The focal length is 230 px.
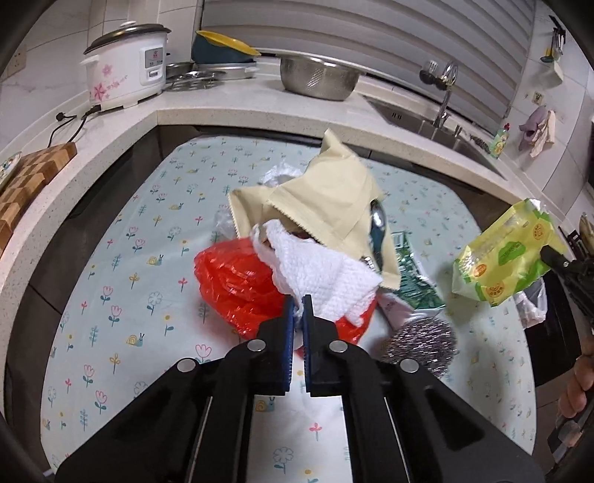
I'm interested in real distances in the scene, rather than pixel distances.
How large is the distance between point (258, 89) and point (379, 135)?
0.37 metres

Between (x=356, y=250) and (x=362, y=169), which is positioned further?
(x=362, y=169)

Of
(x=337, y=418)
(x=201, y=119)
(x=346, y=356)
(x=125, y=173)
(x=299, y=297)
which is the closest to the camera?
(x=346, y=356)

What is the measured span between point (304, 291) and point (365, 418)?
3.48 inches

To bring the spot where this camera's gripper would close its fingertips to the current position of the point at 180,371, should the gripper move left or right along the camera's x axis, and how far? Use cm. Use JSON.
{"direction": "left", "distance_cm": 3.9}

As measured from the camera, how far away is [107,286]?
19.0cm

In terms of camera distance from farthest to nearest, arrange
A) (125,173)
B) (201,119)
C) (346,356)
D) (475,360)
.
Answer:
(201,119)
(125,173)
(475,360)
(346,356)

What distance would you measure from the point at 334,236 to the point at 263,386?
0.13 m

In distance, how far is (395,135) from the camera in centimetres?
45.0

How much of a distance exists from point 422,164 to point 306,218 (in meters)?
0.45

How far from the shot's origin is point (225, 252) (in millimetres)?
147

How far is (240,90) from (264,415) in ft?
2.19

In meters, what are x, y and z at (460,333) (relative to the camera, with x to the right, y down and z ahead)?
(0.206, 0.116, 0.218)

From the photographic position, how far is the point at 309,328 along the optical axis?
0.09 m

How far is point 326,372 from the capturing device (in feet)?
0.23

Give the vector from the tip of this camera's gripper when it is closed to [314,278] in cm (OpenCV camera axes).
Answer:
(1.0, -1.2, 1.0)

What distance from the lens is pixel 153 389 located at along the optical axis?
0.165 feet

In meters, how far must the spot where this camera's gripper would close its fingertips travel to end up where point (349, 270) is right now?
0.05

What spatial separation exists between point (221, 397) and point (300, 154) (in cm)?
44.5

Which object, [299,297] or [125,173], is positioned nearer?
[299,297]

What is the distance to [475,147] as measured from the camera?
0.76 m

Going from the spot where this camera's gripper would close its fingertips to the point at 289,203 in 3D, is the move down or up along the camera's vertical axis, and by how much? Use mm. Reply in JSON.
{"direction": "up", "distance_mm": 63}

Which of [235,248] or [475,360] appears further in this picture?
[475,360]

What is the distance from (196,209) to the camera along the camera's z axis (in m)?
0.29

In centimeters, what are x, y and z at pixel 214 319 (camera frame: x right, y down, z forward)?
(-7.9, 7.4, 19.7)

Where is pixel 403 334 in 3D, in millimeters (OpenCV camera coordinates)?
(86, 75, 160)

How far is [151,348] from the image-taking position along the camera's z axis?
16.3cm
